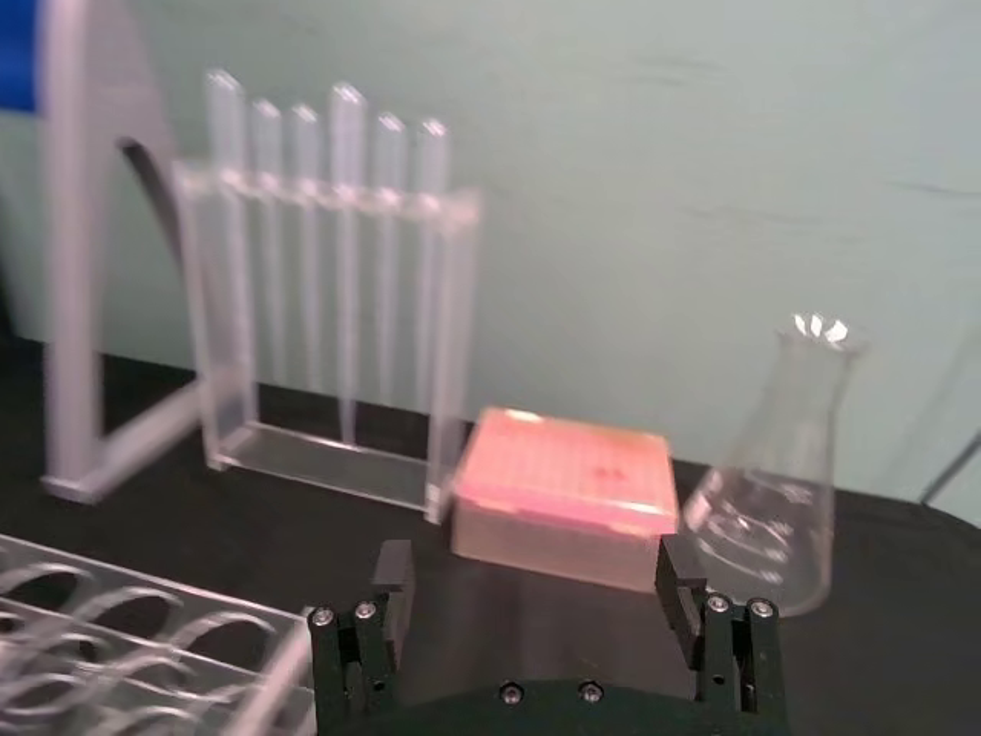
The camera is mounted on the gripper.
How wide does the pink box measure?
11.6 cm

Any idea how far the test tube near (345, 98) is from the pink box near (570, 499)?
22.8 cm

